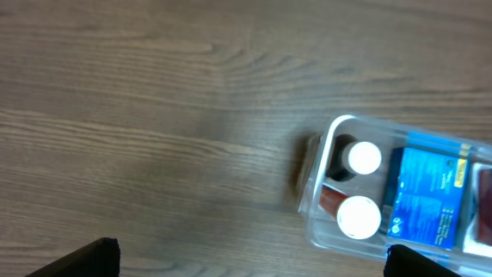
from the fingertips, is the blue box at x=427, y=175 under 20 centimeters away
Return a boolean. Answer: False
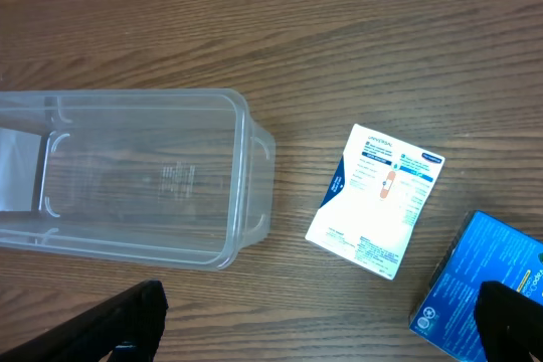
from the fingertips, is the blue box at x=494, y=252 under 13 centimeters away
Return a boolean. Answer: False
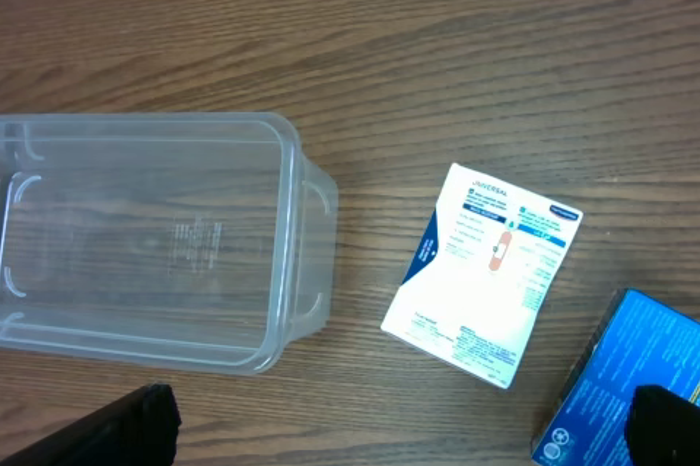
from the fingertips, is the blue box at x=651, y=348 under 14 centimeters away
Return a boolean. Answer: False
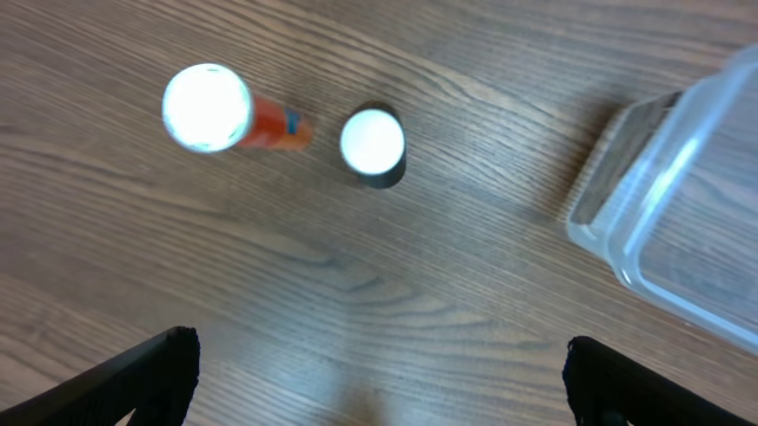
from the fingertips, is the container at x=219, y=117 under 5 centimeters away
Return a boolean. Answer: False
